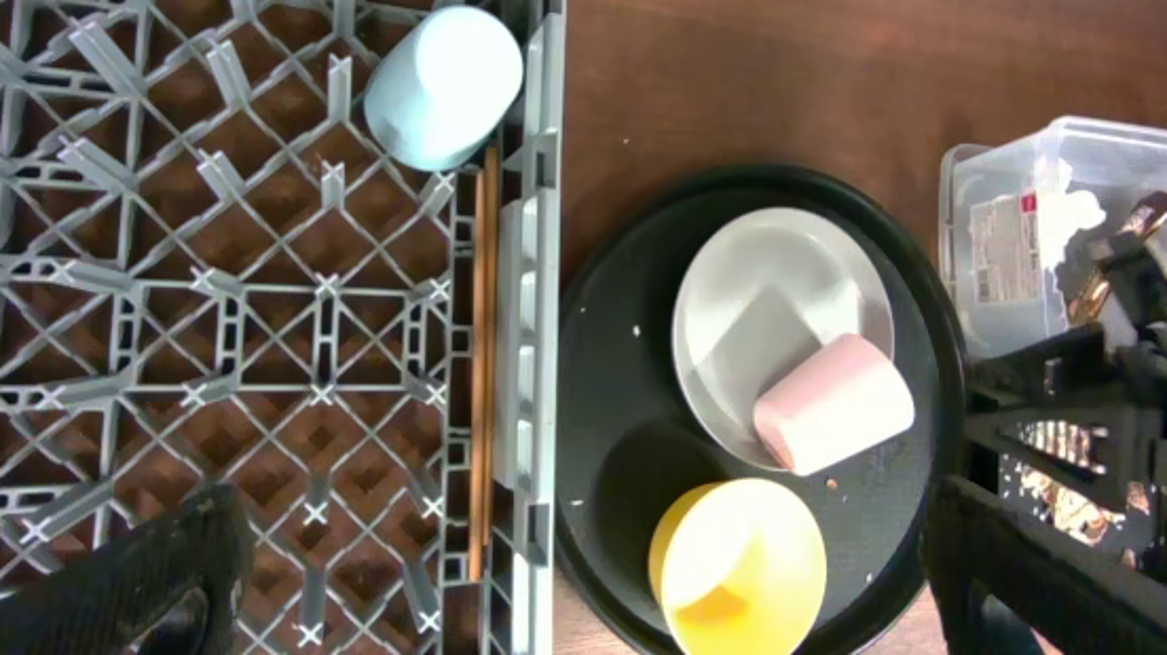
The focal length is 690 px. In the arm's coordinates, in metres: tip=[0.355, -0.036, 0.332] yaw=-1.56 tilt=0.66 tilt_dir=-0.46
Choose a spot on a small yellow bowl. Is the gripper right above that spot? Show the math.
Small yellow bowl: pixel (738, 569)
Spot straight below the gripper: (399, 396)
Error right in the image ≈ 0.230 m
Error up in the image ≈ -0.119 m
Image right, in the arm's axes = (cos(yaw), sin(yaw)) = (cos(-1.56), sin(-1.56)) = (0.011, -1.000)
Image up, in the arm's axes = (-sin(yaw), cos(yaw)) = (1.000, 0.011)
Move = error right × image right + error up × image up = 0.230 × (0.011, -1.000) + (-0.119) × (1.000, 0.011) = (-0.116, -0.231) m
Target = tip + move = (0.355, -0.036) + (-0.116, -0.231) = (0.239, -0.267) m
Distance to move = √((-0.116)² + (-0.231)²) = 0.258 m
Lined up (within 0.02 m)? 0.258 ≥ 0.02, so no
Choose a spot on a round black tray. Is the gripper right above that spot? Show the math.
Round black tray: pixel (639, 453)
Spot straight below the gripper: (399, 396)
Error right in the image ≈ 0.160 m
Error up in the image ≈ -0.040 m
Image right, in the arm's axes = (cos(yaw), sin(yaw)) = (cos(-1.56), sin(-1.56)) = (0.011, -1.000)
Image up, in the arm's axes = (-sin(yaw), cos(yaw)) = (1.000, 0.011)
Move = error right × image right + error up × image up = 0.160 × (0.011, -1.000) + (-0.040) × (1.000, 0.011) = (-0.038, -0.160) m
Target = tip + move = (0.355, -0.036) + (-0.038, -0.160) = (0.317, -0.196) m
Distance to move = √((-0.038)² + (-0.160)²) = 0.164 m
Lined up (within 0.02 m)? 0.164 ≥ 0.02, so no
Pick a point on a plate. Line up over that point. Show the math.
Plate: pixel (781, 292)
Spot straight below the gripper: (399, 396)
Error right in the image ≈ 0.272 m
Error up in the image ≈ 0.074 m
Image right, in the arm's axes = (cos(yaw), sin(yaw)) = (cos(-1.56), sin(-1.56)) = (0.011, -1.000)
Image up, in the arm's axes = (-sin(yaw), cos(yaw)) = (1.000, 0.011)
Move = error right × image right + error up × image up = 0.272 × (0.011, -1.000) + 0.074 × (1.000, 0.011) = (0.077, -0.271) m
Target = tip + move = (0.355, -0.036) + (0.077, -0.271) = (0.432, -0.307) m
Distance to move = √(0.077² + (-0.271)²) = 0.282 m
Lined up to begin with (within 0.02 m)? 0.282 ≥ 0.02, so no
